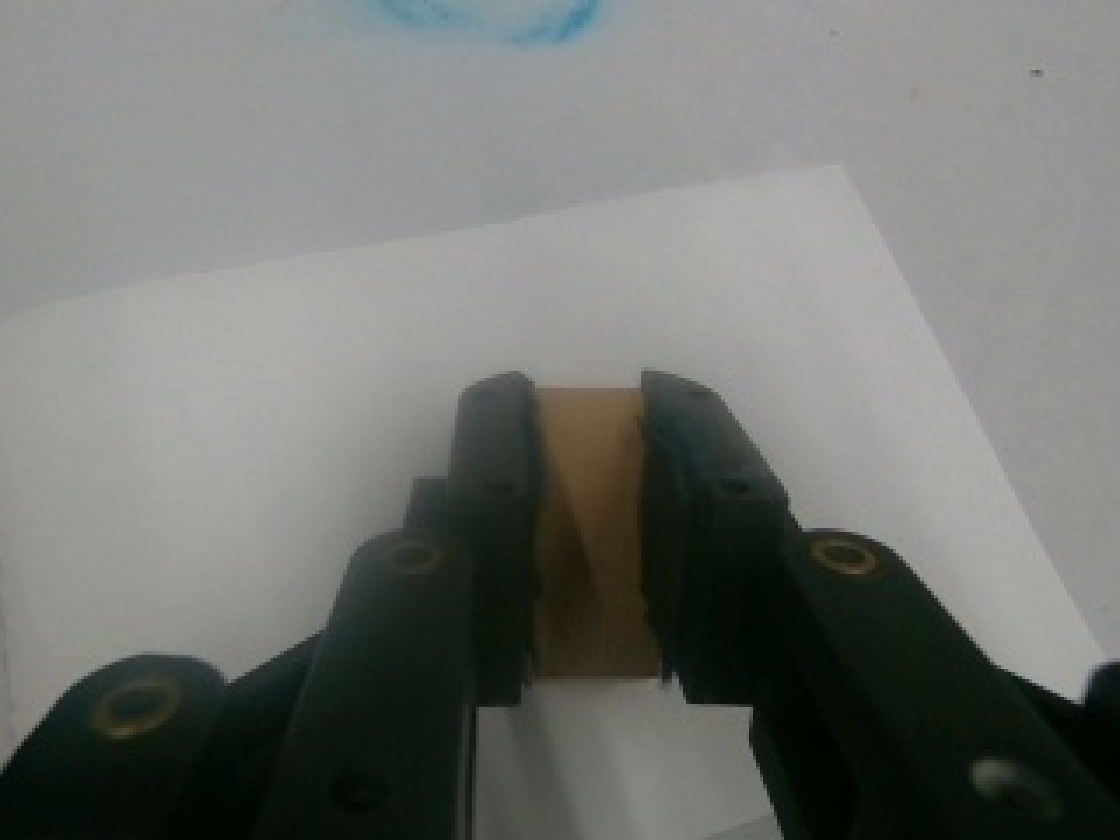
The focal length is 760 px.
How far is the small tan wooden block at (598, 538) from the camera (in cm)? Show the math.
Real size ≈ 3.6 cm
Opposite edges: (598, 390), (598, 677)
Size in the image = 677 − 390 = 287 px
Distance from the camera = focal length × real size / size in the image = 760 × 3.6 / 287 = 9.5 cm
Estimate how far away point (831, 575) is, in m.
0.070
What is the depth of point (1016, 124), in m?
0.153
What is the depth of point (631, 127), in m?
0.141
